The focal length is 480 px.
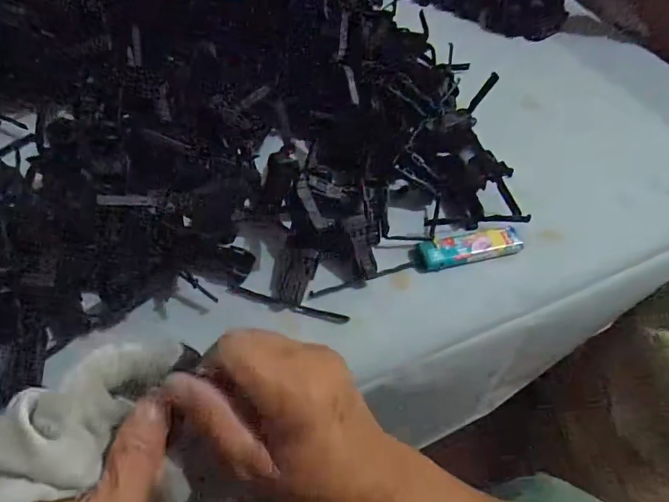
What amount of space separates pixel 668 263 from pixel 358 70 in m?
0.30

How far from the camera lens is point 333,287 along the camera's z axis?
1.122ft

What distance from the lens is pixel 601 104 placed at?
0.48 meters

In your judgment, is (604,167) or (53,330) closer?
(53,330)

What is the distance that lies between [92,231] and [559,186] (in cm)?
42.4

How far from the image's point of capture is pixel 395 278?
0.35 m

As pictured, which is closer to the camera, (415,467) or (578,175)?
(415,467)

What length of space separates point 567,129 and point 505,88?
0.304 feet

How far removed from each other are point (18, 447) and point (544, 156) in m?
0.50

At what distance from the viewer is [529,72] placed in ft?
1.78

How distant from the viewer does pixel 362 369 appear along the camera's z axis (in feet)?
1.04

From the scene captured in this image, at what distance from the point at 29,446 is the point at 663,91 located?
552mm

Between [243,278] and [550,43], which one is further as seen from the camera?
[550,43]

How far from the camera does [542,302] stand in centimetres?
36.2

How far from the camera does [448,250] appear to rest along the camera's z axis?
1.160 feet

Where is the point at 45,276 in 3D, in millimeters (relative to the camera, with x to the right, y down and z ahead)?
(-187, 17, 312)

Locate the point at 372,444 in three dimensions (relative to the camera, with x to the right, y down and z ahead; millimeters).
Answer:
(18, 94, 234)

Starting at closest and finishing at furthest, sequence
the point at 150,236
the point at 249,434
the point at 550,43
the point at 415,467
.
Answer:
the point at 249,434
the point at 415,467
the point at 150,236
the point at 550,43

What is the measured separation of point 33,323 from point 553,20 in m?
0.62

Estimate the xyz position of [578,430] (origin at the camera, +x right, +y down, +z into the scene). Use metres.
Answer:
(0.219, 0.161, 0.436)

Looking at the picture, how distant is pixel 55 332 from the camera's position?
303mm

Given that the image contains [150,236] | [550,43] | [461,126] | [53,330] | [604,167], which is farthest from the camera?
[550,43]

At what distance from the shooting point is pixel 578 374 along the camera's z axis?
44.7 centimetres
